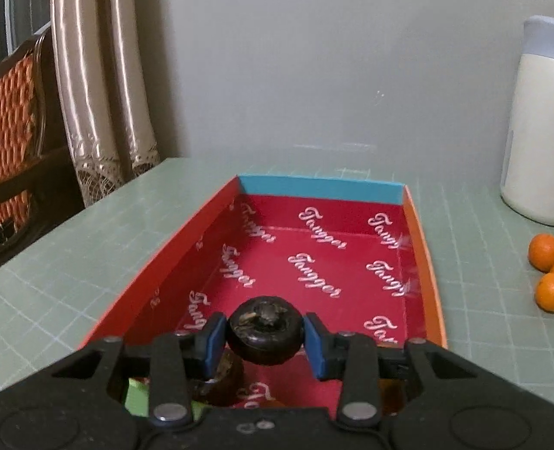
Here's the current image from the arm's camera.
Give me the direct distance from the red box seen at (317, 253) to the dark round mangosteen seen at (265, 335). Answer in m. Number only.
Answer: 0.161
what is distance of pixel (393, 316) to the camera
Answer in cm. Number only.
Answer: 20.5
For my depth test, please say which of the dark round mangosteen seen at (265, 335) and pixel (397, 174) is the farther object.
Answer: pixel (397, 174)
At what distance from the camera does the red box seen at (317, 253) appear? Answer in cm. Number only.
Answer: 27.9
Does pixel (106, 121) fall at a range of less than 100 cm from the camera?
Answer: Yes
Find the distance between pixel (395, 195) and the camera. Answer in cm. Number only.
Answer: 27.4
